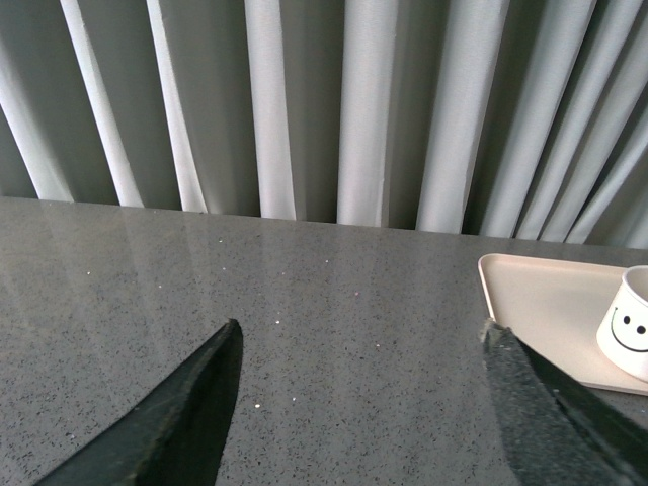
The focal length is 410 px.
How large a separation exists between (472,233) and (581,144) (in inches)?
8.26

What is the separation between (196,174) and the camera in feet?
2.09

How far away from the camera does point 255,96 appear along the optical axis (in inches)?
22.20

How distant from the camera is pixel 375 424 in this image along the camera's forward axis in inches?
13.88

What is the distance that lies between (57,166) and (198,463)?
756 millimetres

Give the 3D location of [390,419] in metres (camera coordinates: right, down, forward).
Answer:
(0.060, 0.152, 0.358)

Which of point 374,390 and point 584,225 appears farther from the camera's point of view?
point 584,225

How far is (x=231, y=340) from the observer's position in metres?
0.09

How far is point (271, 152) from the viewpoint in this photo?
1.997 ft

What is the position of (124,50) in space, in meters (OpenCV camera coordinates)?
(-0.282, -0.282, 0.567)

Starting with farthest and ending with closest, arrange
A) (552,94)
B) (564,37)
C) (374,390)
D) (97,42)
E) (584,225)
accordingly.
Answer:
(584,225), (97,42), (552,94), (564,37), (374,390)

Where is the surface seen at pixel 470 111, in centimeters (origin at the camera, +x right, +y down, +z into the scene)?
(19.8, -18.4, 54.0)

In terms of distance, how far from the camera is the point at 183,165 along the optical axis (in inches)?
24.99

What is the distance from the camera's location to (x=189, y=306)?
0.49m

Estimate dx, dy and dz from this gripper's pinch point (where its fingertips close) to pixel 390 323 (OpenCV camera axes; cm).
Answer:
(6.9, 6.5, 36.5)

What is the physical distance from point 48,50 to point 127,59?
13.3cm

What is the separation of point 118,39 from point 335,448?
0.59 metres

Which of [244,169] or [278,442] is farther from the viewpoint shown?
[244,169]

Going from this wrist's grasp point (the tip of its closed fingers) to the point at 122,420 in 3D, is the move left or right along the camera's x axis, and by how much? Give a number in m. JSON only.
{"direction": "left", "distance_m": 0.042}

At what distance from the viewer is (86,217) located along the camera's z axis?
687mm

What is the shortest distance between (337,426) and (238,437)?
0.279 ft

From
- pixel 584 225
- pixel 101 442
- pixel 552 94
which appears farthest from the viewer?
pixel 584 225

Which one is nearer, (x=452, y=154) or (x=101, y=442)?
(x=101, y=442)

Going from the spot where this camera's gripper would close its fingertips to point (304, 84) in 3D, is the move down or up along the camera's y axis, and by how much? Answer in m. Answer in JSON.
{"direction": "up", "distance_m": 0.249}

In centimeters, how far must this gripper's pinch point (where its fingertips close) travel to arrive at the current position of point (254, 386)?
31.4

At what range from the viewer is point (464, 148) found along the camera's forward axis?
1.879 feet

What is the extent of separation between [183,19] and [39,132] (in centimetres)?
31.8
